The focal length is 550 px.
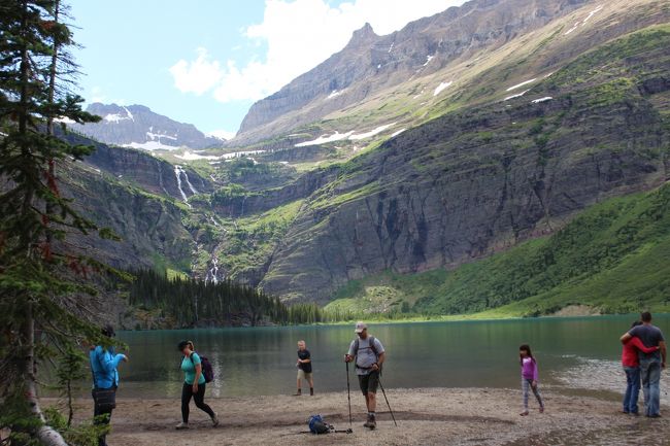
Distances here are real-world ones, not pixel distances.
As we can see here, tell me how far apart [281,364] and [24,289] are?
6033 cm

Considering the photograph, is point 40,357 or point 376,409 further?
point 376,409

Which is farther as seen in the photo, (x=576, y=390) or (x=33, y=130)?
(x=576, y=390)

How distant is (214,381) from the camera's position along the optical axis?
5356 cm

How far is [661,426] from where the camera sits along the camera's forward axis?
21984mm

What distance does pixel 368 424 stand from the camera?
74.3 ft

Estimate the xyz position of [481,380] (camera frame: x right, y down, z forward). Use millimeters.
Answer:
(12659, 13592, 47656)

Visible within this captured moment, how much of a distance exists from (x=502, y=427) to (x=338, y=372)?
3690 cm

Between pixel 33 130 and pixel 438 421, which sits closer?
pixel 33 130

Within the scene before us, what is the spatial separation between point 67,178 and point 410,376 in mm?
40323

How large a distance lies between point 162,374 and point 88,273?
4729 centimetres

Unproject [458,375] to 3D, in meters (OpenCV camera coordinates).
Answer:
(11.81, 14.62, 53.00)

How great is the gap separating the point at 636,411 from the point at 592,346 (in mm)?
59662

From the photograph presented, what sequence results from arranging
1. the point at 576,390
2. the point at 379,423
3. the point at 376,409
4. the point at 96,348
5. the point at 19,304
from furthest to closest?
the point at 576,390
the point at 376,409
the point at 379,423
the point at 96,348
the point at 19,304

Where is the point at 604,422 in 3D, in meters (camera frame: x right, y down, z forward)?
(11.38, 8.44, 23.34)

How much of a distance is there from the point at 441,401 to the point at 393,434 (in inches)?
475

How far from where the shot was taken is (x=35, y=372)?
14.0 metres

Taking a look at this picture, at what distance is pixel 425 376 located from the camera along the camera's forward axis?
174 feet

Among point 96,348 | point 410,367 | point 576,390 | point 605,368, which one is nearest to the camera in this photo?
point 96,348

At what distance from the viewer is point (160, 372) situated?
62625 mm

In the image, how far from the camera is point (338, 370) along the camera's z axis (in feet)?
200

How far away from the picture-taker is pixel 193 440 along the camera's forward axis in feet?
72.9

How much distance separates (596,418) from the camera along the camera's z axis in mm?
24344
